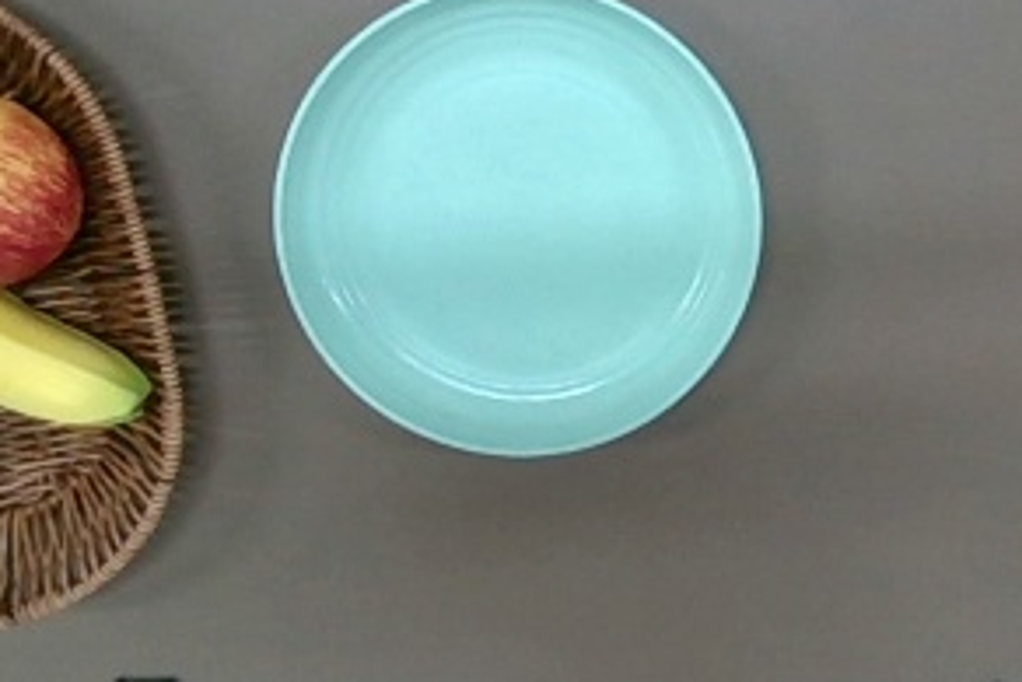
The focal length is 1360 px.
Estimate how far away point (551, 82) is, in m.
0.561
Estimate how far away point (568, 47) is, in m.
0.558
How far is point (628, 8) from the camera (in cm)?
53.5
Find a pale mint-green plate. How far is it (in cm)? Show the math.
Position in the image: (519, 222)
Edge pixels: (278, 218), (761, 218)
Size in pixels = 761 − 278 = 483 px
Actual size ≈ 19.6 cm
Depth = focal length × actual size / size in pixels = 1360 × 19.6 / 483 = 55.2 cm
